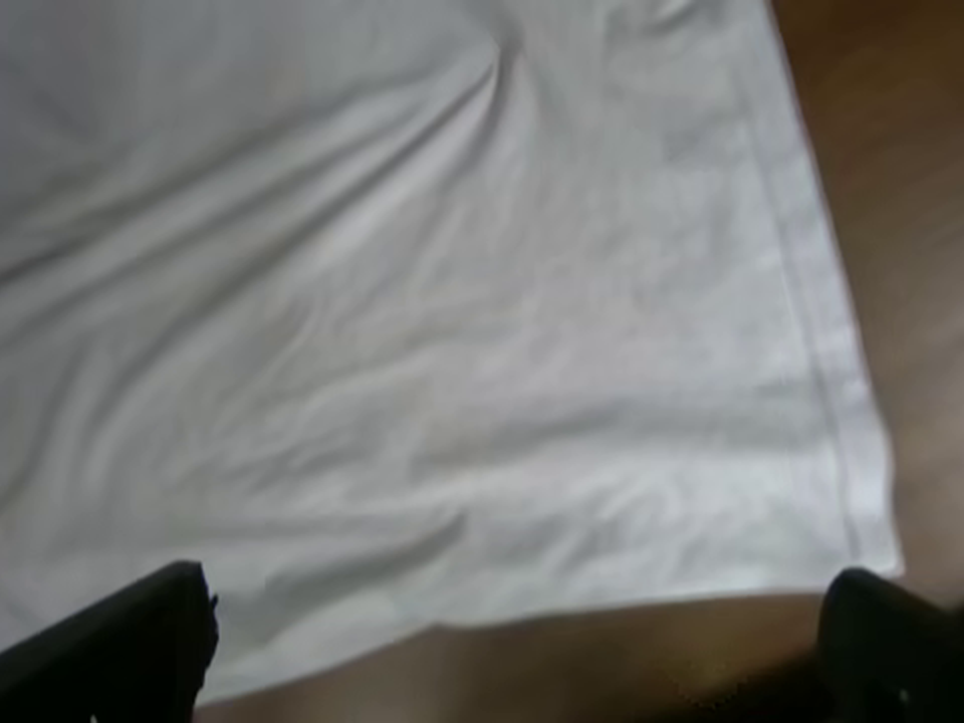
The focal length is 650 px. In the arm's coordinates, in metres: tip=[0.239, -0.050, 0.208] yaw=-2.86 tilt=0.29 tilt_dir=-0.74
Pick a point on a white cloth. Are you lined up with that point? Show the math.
White cloth: at (368, 328)
Where the gripper would land: (590, 349)
Error right in the picture ≈ -0.109 m
Error up in the picture ≈ 0.007 m
Picture right, in the arm's axes = (cos(yaw), sin(yaw)) = (cos(-2.86), sin(-2.86)) = (-0.961, -0.278)
Picture up, in the arm's axes = (-sin(yaw), cos(yaw)) = (0.278, -0.961)
Move = error right × picture right + error up × picture up = -0.109 × (-0.961, -0.278) + 0.007 × (0.278, -0.961) = (0.107, 0.024) m
Goal = tip + move = (0.239, -0.050) + (0.107, 0.024) = (0.346, -0.026) m
Distance to move = √(0.107² + 0.024²) = 0.110 m
Lined up (within 0.02 m)? 0.110 ≥ 0.02, so no
